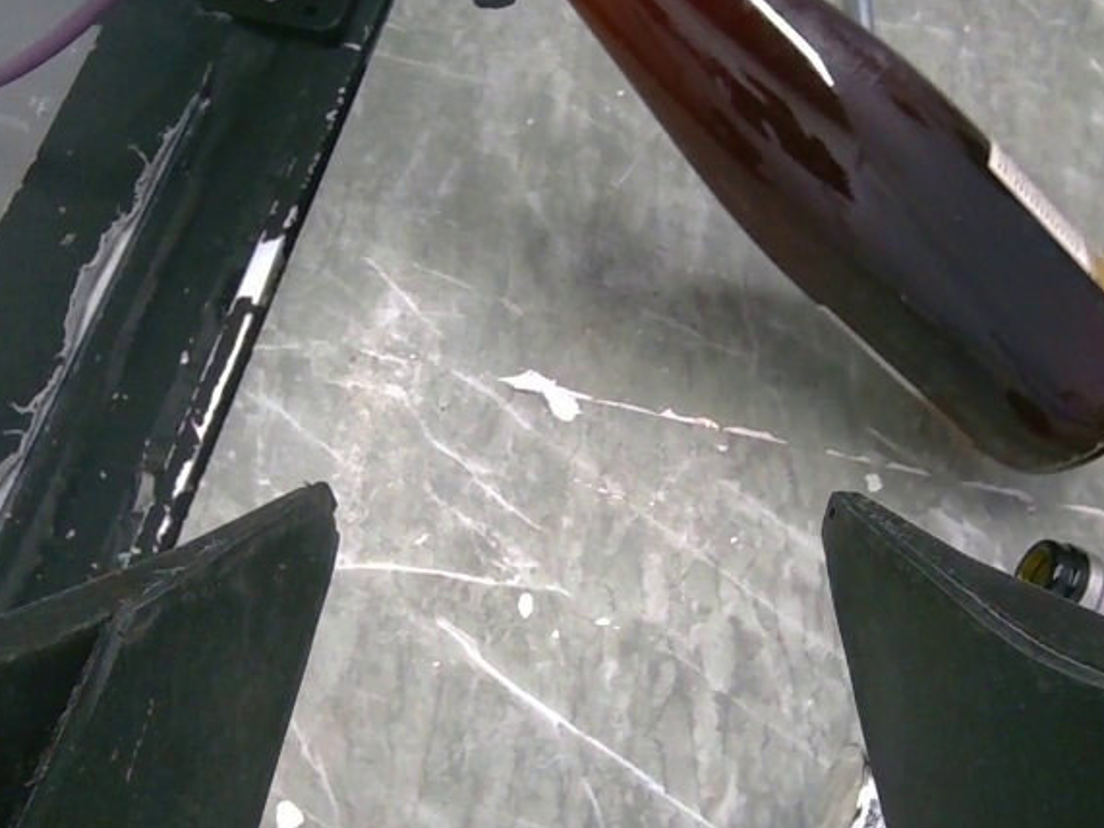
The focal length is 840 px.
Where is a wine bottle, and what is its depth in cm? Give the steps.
Pixel: (896, 213)
Opposite edges: (773, 260), (936, 87)
Span in pixels = sqrt((936 - 773)^2 + (260 - 87)^2) = 238 px
Real span ≈ 6.9 cm
Depth = focal length * real span / span in pixels = 840 * 6.9 / 238 = 24.4 cm
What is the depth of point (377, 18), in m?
0.40
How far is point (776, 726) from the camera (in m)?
0.30
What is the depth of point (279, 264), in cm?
35.3
